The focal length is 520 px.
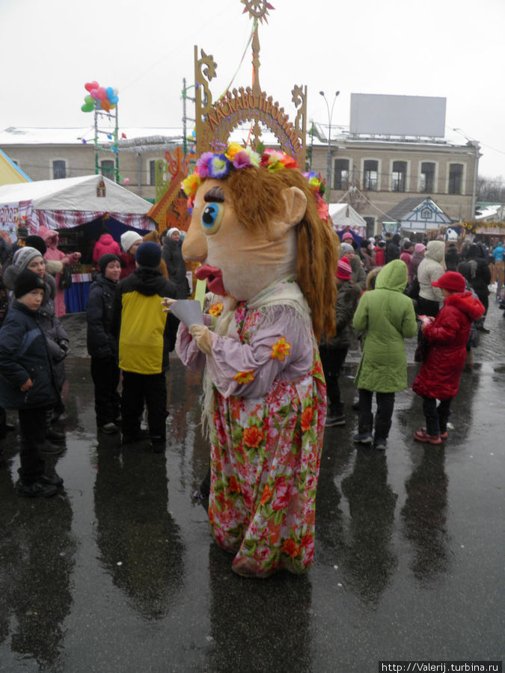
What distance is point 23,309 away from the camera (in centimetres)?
363

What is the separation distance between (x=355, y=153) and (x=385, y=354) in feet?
113

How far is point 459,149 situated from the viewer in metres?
36.5

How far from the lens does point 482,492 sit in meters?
3.95

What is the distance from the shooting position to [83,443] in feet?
15.2

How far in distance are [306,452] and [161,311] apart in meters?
2.11

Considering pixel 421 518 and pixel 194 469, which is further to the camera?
pixel 194 469

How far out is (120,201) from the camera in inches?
452

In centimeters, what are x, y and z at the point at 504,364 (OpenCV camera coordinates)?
(391, 44, 809)

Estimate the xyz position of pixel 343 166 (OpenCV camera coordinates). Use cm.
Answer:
(635, -1183, 3625)

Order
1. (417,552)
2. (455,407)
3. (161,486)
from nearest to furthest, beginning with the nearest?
(417,552), (161,486), (455,407)

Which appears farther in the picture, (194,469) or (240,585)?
(194,469)

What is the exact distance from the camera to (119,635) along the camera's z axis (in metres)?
2.43

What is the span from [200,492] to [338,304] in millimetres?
2303

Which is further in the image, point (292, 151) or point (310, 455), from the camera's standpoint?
point (292, 151)

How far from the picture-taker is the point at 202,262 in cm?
305

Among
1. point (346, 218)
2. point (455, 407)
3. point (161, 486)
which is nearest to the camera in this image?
point (161, 486)

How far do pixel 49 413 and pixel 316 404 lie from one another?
3223 millimetres

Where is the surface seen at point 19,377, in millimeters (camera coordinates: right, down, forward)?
(-1534, 269, 3438)

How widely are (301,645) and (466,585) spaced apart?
1.05 metres

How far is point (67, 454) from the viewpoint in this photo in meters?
4.40

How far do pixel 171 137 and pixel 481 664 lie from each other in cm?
3468

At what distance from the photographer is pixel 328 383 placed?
5180 millimetres
